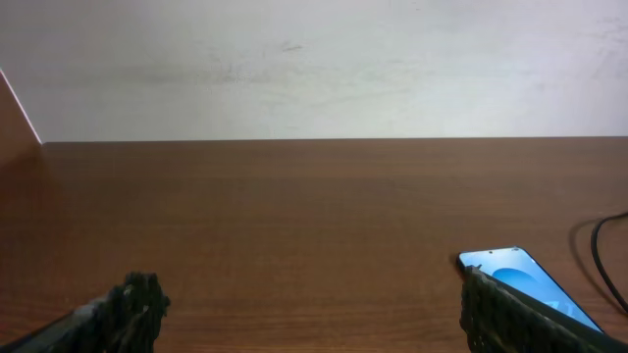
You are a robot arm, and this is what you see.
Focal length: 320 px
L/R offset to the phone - 19.6cm right
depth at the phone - 32.1cm
